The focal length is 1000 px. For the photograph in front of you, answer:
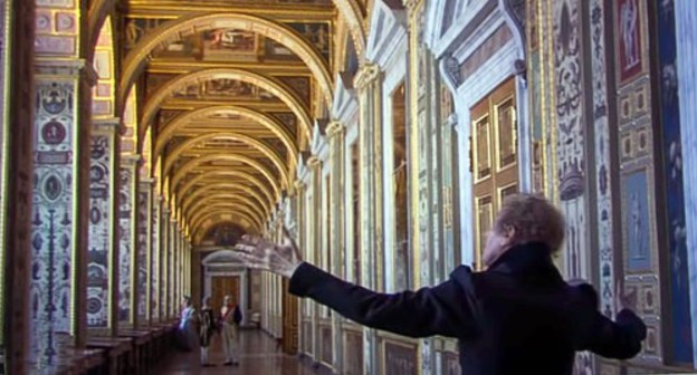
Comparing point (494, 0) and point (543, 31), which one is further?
point (494, 0)

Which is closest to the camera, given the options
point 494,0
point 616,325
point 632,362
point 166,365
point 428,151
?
point 616,325

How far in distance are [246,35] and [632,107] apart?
16882 mm

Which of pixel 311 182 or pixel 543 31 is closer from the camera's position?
pixel 543 31

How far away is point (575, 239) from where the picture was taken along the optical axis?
5.24 m

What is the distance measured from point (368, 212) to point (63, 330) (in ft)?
13.3

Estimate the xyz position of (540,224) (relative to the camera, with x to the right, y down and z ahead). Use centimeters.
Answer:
(49, 10, 258)

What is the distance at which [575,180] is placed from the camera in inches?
203

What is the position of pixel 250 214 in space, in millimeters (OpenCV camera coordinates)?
(-4938, 1383, 50531)

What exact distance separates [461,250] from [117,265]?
8.60m

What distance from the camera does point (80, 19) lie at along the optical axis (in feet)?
39.7

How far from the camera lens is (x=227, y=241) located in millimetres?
55312

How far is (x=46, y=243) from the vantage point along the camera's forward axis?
37.7 ft

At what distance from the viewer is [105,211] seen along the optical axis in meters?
15.0

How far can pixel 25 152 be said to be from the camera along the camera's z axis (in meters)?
7.50

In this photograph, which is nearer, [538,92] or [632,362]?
[632,362]

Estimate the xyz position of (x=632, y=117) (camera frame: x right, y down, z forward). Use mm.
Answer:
(1286, -316, 4523)

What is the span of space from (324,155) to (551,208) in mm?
16672

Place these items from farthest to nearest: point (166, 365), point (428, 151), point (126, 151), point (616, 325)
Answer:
point (166, 365), point (126, 151), point (428, 151), point (616, 325)

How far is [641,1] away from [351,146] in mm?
11147

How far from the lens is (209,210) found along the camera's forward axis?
49.2 m

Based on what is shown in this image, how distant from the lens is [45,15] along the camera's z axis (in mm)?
11844

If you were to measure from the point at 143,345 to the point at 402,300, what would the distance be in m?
17.1
